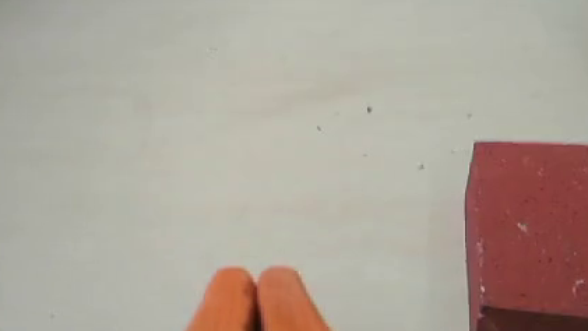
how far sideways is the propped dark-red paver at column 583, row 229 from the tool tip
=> Right by 168 mm
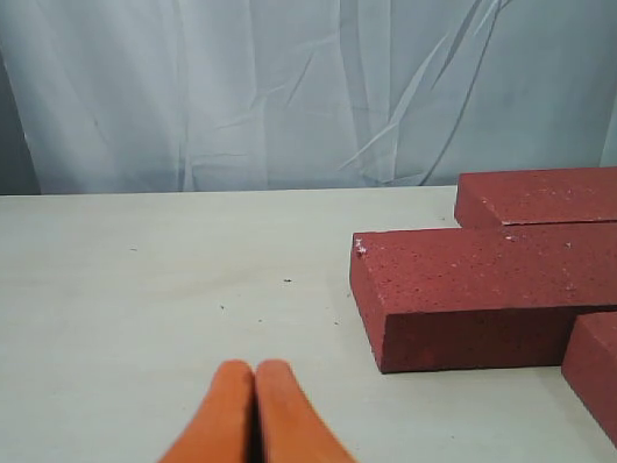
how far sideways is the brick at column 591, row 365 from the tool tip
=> Right by 214 mm
